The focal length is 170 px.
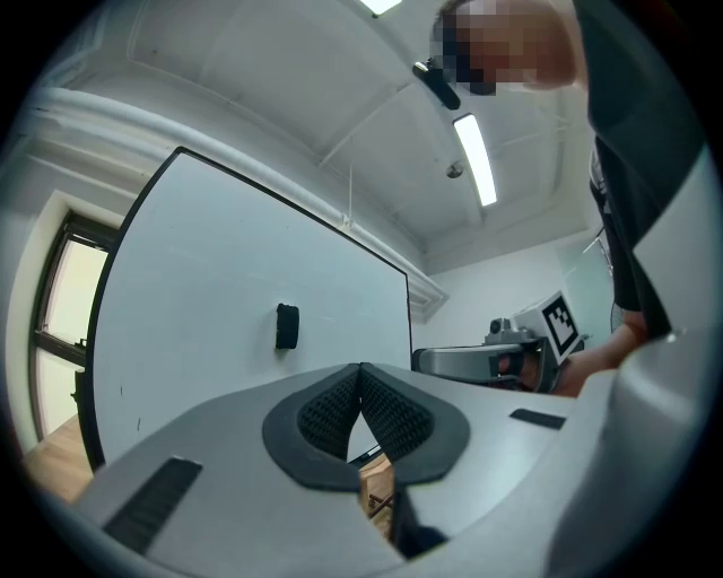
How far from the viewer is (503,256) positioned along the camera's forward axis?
2.293m

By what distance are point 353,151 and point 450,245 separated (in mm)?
2385

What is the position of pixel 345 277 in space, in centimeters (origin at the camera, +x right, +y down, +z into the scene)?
(-6.1, -3.3, 63.7)

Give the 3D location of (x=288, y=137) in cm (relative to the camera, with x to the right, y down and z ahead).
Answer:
(-73.9, -151.7, 132.5)

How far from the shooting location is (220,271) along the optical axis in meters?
0.323

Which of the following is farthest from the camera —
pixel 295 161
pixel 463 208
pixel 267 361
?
pixel 463 208

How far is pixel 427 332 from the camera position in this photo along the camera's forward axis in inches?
112.22

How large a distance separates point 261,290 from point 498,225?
353.4cm

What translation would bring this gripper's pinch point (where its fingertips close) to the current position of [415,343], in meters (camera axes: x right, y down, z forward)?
(0.881, 0.907, 2.562)

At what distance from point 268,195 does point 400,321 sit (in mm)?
815

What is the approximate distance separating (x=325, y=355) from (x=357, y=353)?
0.147m

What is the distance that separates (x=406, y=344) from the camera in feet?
2.929

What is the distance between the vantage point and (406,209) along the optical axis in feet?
8.364

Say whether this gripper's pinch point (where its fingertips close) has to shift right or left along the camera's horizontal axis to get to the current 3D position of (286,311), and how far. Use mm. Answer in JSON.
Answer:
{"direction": "left", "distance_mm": 192}

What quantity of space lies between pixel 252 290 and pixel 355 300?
1.221 ft

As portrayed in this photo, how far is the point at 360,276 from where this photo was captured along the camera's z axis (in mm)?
712

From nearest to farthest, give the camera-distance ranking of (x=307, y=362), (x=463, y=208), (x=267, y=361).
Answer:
1. (x=267, y=361)
2. (x=307, y=362)
3. (x=463, y=208)

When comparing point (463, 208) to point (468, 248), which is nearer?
point (463, 208)

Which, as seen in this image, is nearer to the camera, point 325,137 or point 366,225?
point 325,137

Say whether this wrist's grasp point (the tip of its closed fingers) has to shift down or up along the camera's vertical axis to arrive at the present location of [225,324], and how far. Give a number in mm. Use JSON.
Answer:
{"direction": "down", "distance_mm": 32}

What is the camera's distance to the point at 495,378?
11.4cm

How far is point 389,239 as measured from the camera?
7.918 ft

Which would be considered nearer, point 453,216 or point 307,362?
point 307,362

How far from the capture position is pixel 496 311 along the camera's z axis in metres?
2.171

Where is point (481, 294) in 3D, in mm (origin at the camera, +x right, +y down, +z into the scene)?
(1926, 131, 2399)

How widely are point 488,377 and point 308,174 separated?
1908 millimetres

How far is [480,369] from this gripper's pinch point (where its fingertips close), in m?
0.096
